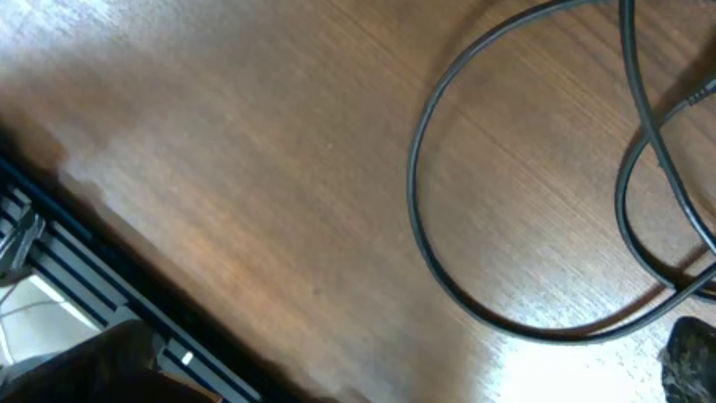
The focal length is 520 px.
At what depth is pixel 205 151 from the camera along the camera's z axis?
36.3 cm

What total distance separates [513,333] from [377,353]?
9.9 cm

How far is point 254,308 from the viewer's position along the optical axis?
15.53 inches

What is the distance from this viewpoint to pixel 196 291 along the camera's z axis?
1.342ft

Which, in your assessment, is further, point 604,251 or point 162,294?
point 162,294

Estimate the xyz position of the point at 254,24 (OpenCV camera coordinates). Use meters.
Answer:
(-0.063, -0.109, 0.319)

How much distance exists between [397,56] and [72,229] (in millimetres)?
287

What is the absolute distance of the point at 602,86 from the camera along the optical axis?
0.850 ft

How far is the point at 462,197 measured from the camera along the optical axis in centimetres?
30.8

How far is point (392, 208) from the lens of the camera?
12.87 inches

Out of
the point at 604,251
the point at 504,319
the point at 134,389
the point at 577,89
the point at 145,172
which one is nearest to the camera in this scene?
the point at 134,389

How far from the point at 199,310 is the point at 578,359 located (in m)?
0.278

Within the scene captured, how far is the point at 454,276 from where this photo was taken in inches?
12.87

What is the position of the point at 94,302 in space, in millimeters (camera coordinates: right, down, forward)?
(-203, 77, 423)

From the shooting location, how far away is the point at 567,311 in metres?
0.307

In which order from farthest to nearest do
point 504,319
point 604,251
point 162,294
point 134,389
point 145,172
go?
point 162,294, point 145,172, point 504,319, point 604,251, point 134,389

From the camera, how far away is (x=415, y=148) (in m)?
0.305

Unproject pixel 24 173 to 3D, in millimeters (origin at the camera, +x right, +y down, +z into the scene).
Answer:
(-259, -23, 426)

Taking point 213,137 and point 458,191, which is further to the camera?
point 213,137

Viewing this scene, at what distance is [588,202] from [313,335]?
21.4 centimetres

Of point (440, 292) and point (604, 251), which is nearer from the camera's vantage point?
point (604, 251)

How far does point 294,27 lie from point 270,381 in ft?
0.859

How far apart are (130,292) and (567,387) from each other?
318 millimetres
